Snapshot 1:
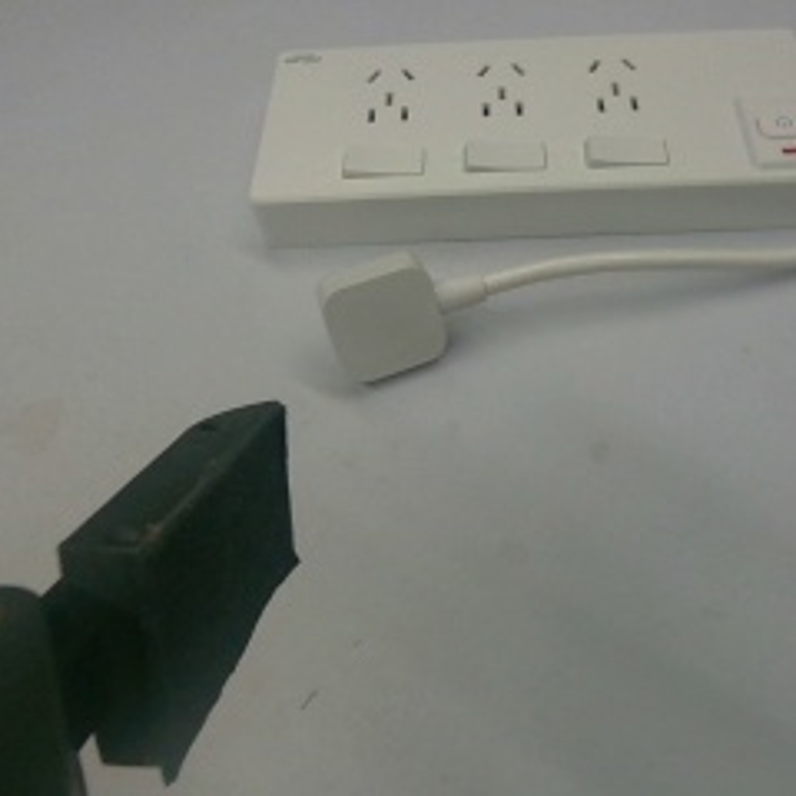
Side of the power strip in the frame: right.
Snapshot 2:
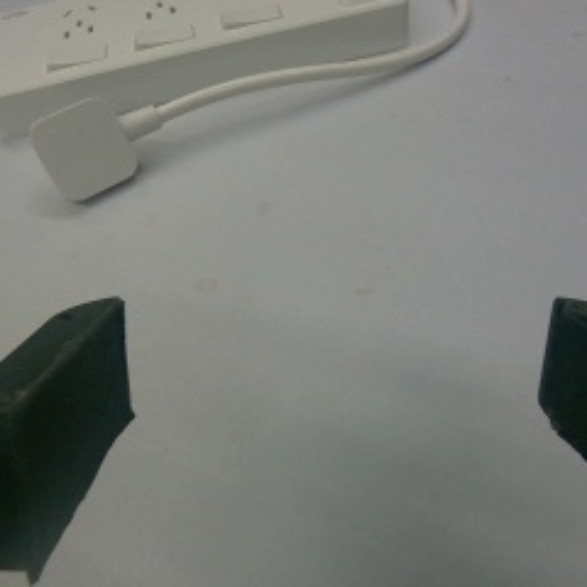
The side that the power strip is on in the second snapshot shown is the left.
